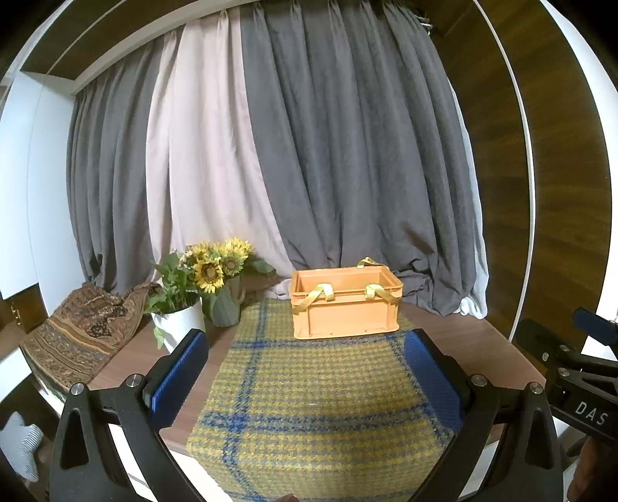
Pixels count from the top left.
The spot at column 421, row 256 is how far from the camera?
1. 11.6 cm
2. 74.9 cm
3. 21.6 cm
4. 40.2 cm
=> 2
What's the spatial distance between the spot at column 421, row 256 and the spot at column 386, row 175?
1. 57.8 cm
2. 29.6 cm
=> 2
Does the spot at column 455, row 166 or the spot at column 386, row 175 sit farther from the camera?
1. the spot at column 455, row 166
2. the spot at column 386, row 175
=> 2
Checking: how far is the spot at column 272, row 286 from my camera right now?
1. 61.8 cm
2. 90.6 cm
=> 2
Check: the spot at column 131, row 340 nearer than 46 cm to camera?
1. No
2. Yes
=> 1
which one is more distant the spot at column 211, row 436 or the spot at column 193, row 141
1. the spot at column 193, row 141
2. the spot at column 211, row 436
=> 1
